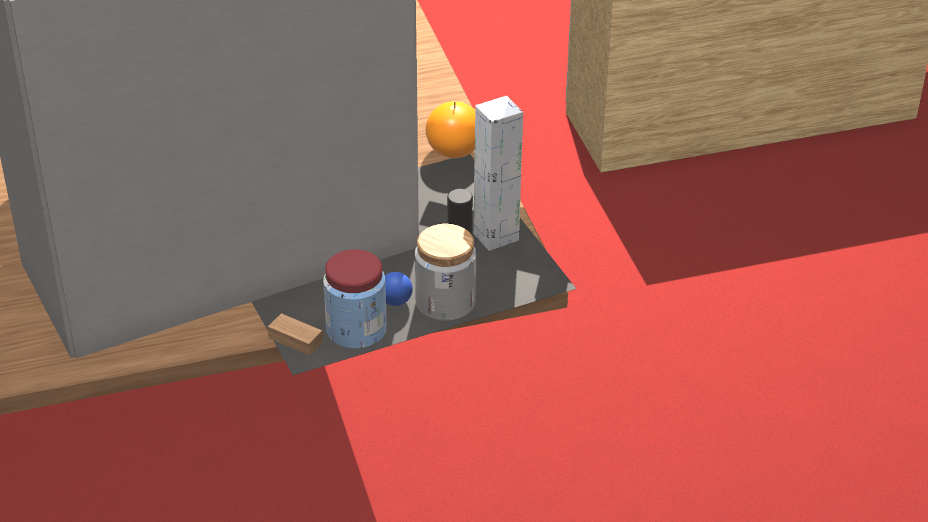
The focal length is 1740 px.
From the lens, the ball at (397, 288) is about 215 centimetres away.
Comparing the spot at pixel (614, 27) and the box at (497, 172), the more distant object is the spot at pixel (614, 27).
The spot at pixel (71, 520) lies at roughly 272 centimetres from the camera.
A straight line from the ball at (397, 288) to the box at (497, 172) would be 20 centimetres long.
The nearer to the camera, of the spot at pixel (420, 113) and the jar at (445, 272), is the jar at (445, 272).
